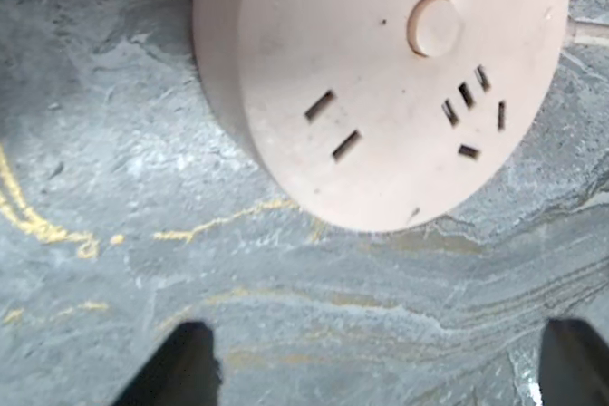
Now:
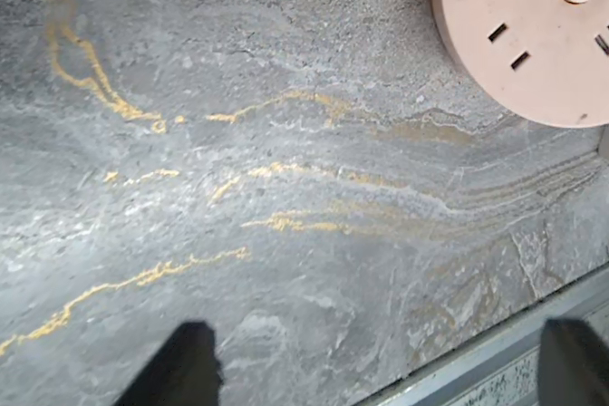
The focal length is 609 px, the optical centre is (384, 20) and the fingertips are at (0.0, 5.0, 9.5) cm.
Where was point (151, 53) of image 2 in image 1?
[87, 157]
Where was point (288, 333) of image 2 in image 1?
out of view
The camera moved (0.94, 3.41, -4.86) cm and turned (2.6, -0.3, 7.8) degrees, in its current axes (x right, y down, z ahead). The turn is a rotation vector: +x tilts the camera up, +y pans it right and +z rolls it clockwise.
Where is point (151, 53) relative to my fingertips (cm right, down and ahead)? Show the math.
Match in image 1: (87, 157)
Lens distortion: small
Corrected for the turn = (87, 157) rotated by (-2.6, 0.3, -7.8) degrees = (111, 225)
Parallax in y = 225 − 53 = 172 px
Pixels from centre = 225 − 20 = 205 px
Depth = (focal length × move down − pixels from centre × move ahead) / parallax = (609 × 3.41 − 205 × (-4.86)) / 172 = (2076.69 − (-996.3)) / 172 = 3072.99 / 172 = 17.9 cm
Right of the camera = (x − centre x) × depth / focal length = (151 − 384) × 17.9 / 609 = -6.8 cm
Down from the camera = (y − centre y) × depth / focal length = (53 − 20) × 17.9 / 609 = 1.0 cm
From the fingertips = (right, down, depth) − fingertips = (-6.8, 1.0, 17.9) − (0.0, 5.0, 9.5) = (-6.8, -4.0, 8.4) cm
If I closed now, would that point be between the fingertips? no
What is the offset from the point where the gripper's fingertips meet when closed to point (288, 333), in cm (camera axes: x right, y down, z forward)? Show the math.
Match in image 1: out of view, so can't triangulate
Estimated depth ≈ 22.2 cm
Right of the camera ≈ -3.5 cm
Down from the camera ≈ 10.7 cm
From the fingertips = (right, down, depth) − fingertips = (-3.5, 10.7, 22.2) − (0.0, 5.0, 9.5) = (-3.5, 5.7, 12.7) cm
If I closed now, would that point be between the fingertips? no
